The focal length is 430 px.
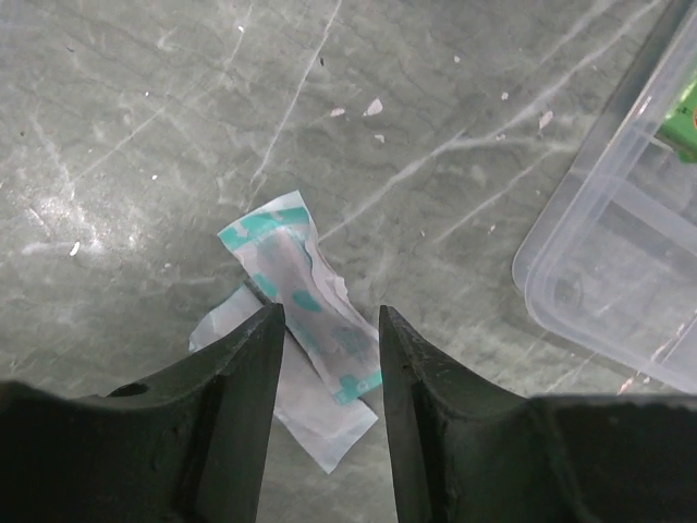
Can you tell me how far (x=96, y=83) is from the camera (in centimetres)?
12.7

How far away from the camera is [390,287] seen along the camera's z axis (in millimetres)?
171

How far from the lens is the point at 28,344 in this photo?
5.87 inches

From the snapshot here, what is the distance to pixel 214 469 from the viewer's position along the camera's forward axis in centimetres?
7.0

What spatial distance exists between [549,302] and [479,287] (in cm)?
3.7

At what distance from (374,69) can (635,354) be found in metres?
0.190

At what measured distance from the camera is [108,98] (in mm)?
129

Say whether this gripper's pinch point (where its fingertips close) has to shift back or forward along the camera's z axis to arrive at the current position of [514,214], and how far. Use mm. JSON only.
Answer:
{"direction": "forward", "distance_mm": 22}

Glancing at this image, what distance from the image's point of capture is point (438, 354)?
0.324 ft

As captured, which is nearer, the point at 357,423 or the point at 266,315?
the point at 266,315

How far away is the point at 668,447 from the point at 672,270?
0.699 ft

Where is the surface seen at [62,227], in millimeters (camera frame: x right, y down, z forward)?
(-94, -12, 139)

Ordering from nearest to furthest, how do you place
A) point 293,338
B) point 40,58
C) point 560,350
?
1. point 40,58
2. point 293,338
3. point 560,350

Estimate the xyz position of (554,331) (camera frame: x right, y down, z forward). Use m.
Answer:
(0.095, 0.031, 0.194)

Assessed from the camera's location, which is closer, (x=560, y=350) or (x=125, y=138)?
(x=125, y=138)

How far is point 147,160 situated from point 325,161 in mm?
58

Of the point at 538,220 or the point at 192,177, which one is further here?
the point at 538,220

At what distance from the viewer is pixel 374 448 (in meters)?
0.198

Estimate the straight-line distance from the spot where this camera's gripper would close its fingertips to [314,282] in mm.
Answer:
21

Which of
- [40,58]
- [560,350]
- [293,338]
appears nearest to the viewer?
[40,58]

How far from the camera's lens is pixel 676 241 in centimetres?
19.4

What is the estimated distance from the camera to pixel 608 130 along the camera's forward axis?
6.60 inches

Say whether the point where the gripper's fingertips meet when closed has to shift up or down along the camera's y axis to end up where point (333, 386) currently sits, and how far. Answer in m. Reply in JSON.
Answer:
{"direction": "down", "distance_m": 0.031}

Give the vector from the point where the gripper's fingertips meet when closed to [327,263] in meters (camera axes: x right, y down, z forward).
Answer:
(-0.009, -0.019, 0.013)

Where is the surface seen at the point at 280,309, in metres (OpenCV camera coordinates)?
(-0.022, 0.015, 0.143)
